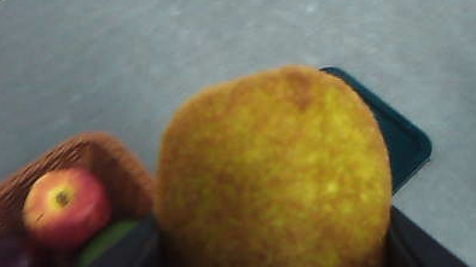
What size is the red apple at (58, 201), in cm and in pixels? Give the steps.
Actual size ≈ 6.7 cm
Endpoints: (37, 180), (91, 234)
Apparent size = √((91 - 37)² + (234 - 180)²) = 76 px
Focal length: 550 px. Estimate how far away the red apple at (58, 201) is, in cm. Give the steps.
Depth = focal length × actual size / apparent size = 550 × 6.7 / 76 = 48.5 cm
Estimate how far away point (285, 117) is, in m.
0.109
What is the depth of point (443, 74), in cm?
66.1
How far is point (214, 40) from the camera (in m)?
0.690
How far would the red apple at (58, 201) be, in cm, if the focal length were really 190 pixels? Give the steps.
Depth = focal length × actual size / apparent size = 190 × 6.7 / 76 = 16.8 cm
